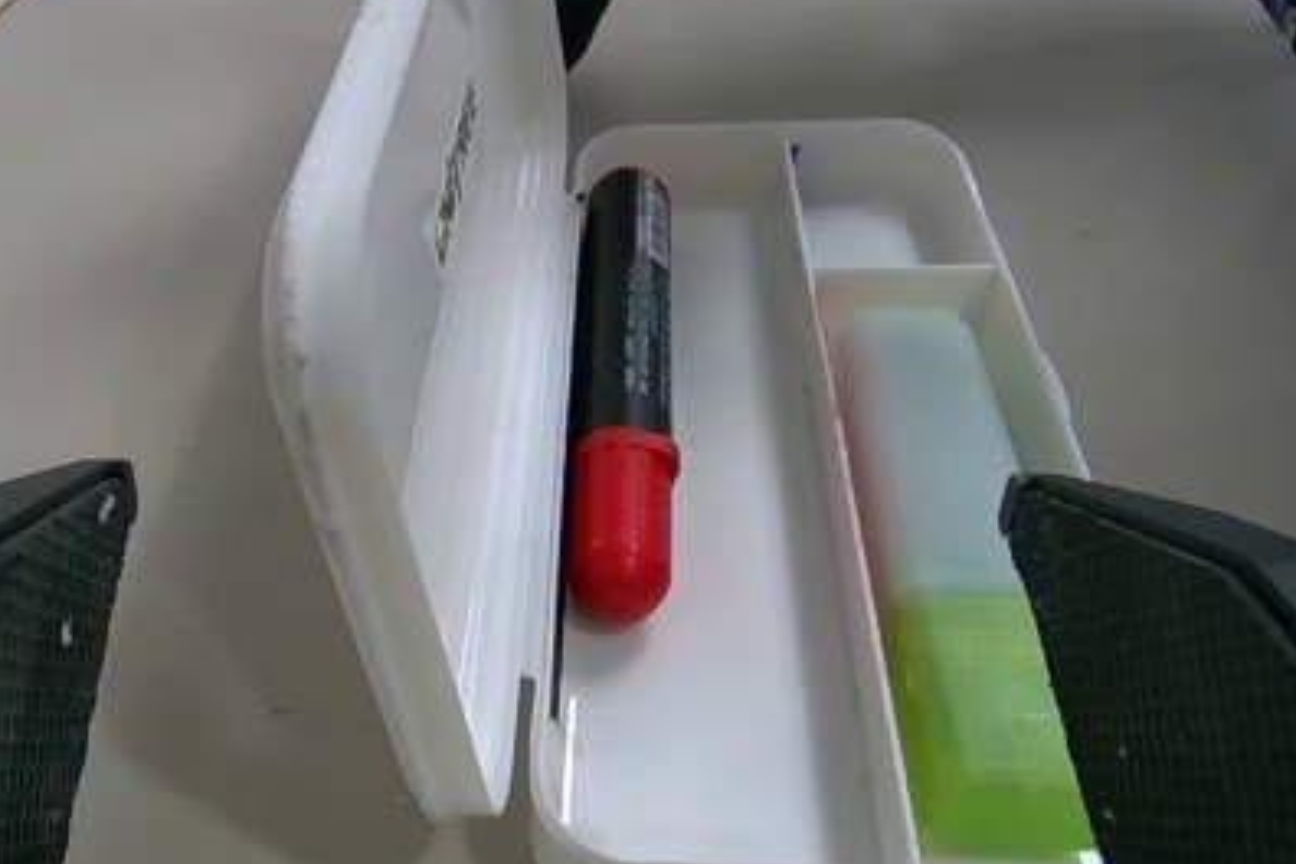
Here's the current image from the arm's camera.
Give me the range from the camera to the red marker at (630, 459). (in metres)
0.205 m
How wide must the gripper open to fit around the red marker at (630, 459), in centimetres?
1.6 cm
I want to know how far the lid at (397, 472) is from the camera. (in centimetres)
12.3 cm
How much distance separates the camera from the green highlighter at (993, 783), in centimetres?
16.2 cm
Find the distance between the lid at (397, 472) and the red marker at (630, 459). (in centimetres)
8.8 cm
